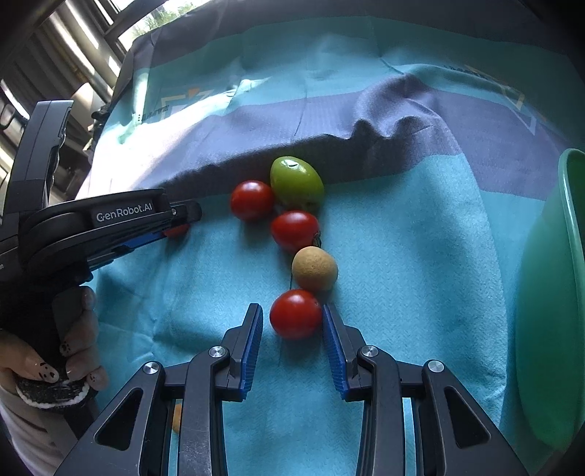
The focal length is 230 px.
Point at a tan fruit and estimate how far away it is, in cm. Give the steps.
Pixel: (314, 268)
Endpoints: (292, 260), (336, 279)
Size in the image = sqrt((336 - 292)^2 + (279 - 260)^2) = 48 px
Physical size ≈ 2.6 cm
Distance = focal length * physical size / size in the image = 230 * 2.6 / 48 = 12.5 cm
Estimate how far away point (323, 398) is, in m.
0.10
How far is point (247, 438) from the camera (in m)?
0.10
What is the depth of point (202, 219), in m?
0.18
